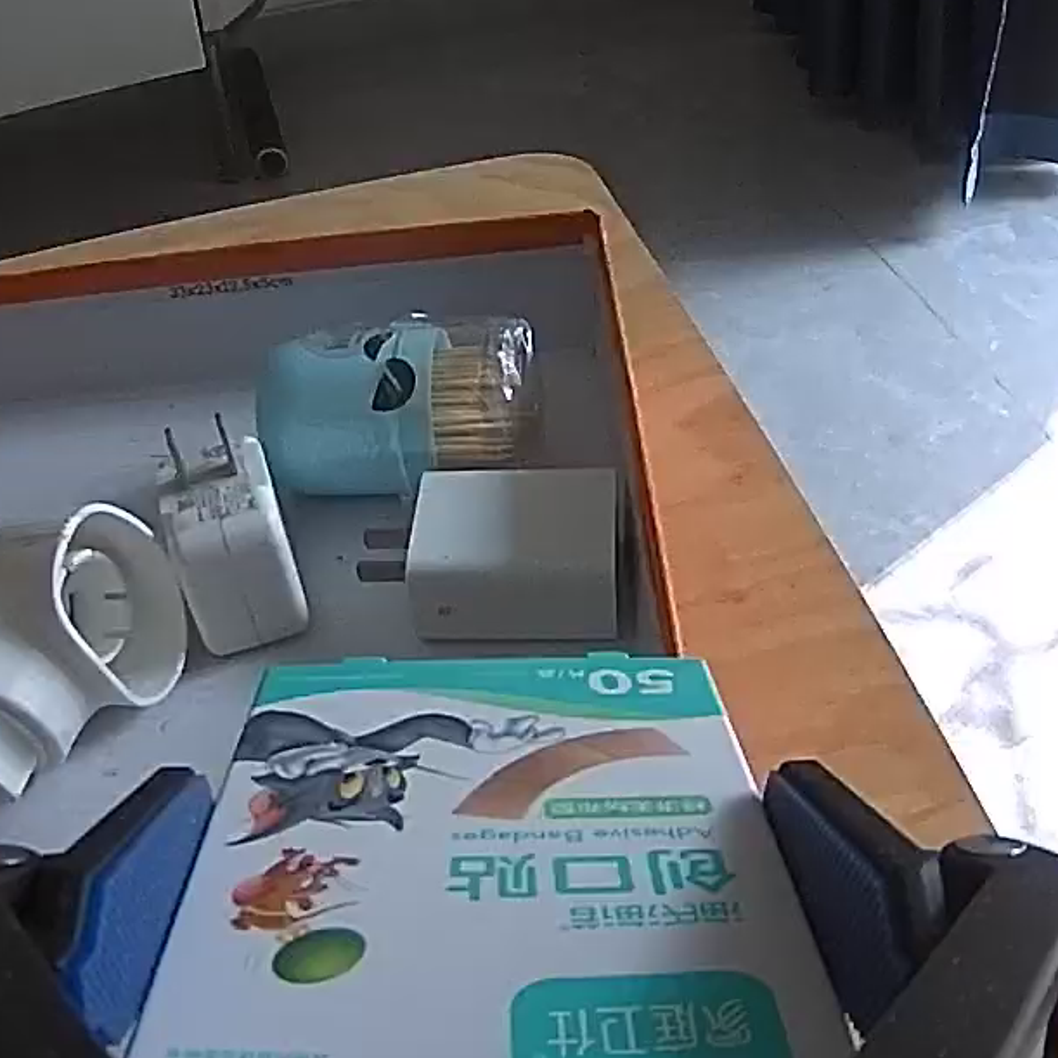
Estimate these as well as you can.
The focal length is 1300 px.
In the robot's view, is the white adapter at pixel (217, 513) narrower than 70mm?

yes

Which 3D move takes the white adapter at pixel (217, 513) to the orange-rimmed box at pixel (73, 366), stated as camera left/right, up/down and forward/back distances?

left by 71mm, up by 44mm, forward by 109mm

